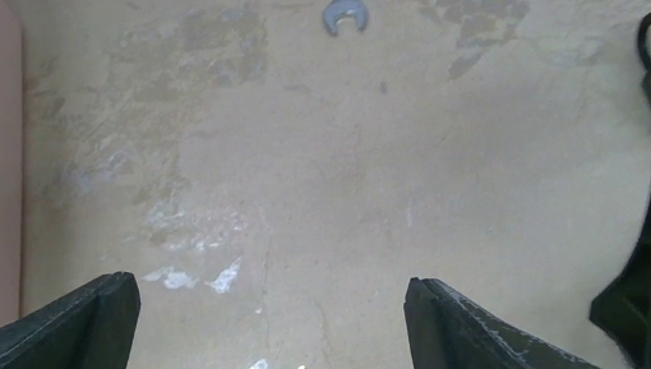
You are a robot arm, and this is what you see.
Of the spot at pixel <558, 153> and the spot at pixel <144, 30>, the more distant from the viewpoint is the spot at pixel <144, 30>.
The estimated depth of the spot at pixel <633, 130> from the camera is 41.0 cm.
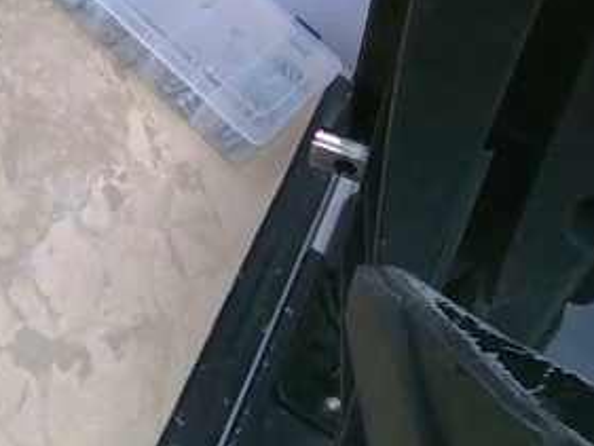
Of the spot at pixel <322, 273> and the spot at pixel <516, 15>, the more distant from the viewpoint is the spot at pixel <322, 273>.
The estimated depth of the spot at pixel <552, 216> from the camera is 16.9 cm.
